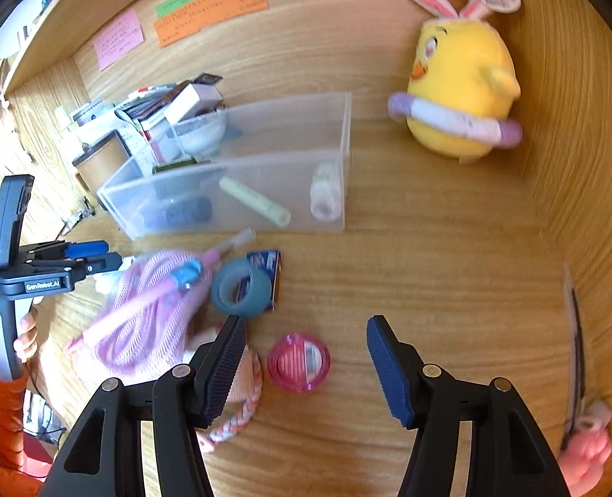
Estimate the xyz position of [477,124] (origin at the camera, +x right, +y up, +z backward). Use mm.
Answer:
(148, 110, -166)

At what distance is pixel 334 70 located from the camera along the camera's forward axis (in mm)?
313

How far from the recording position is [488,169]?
23.5 cm

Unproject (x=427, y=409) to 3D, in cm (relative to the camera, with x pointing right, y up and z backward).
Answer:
(3.5, -4.6, -5.6)

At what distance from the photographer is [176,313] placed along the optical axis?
0.454ft

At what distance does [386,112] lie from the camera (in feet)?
1.136

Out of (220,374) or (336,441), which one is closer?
(220,374)

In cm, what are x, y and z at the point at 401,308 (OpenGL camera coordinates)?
(6.1, -3.8, -15.1)

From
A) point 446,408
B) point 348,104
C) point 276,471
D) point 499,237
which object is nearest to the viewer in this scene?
point 446,408

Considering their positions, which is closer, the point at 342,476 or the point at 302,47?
the point at 342,476

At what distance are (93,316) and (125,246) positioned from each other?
0.099m

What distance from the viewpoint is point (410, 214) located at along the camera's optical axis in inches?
8.10

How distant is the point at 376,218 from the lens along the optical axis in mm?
210

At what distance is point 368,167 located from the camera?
0.871ft

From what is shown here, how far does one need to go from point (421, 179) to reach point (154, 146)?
1.079ft

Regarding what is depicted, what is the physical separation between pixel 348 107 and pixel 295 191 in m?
0.107

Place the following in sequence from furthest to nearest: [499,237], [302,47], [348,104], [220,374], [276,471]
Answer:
[302,47] → [348,104] → [499,237] → [276,471] → [220,374]

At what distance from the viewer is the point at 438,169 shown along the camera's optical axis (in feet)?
0.804

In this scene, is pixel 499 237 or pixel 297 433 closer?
pixel 297 433

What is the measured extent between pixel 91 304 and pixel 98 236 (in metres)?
0.146

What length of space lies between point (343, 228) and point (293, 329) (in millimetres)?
90

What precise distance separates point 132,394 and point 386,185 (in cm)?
25.1

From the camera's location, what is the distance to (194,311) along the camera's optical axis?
5.83 inches
